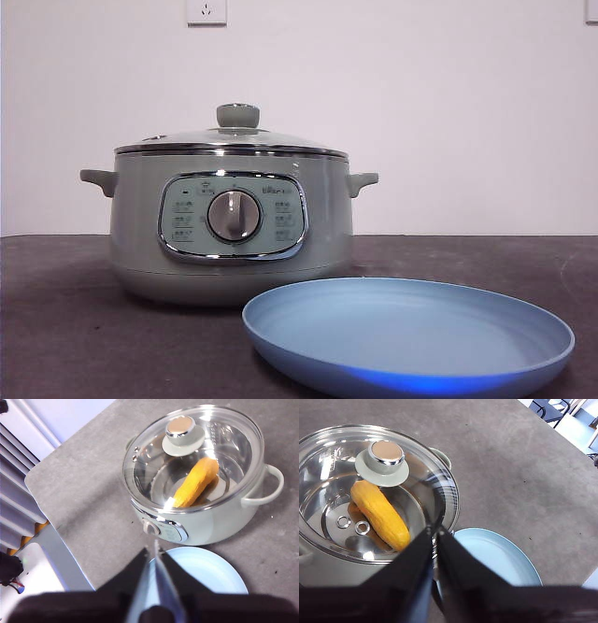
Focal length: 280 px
Query: Under 0.7 m from my fingertips to the lid at 366,489?
a: No
b: Yes
Result: b
Query: Work out how far the gripper fingertips are from the steamer at 314,566.
a: 0.051 m
b: 0.109 m
c: 0.234 m
d: 0.024 m
Result: c
Query: Estimate the straight-line distance from the gripper tips to the yellow-orange corn at 381,514.
a: 0.288 m
b: 0.602 m
Result: a
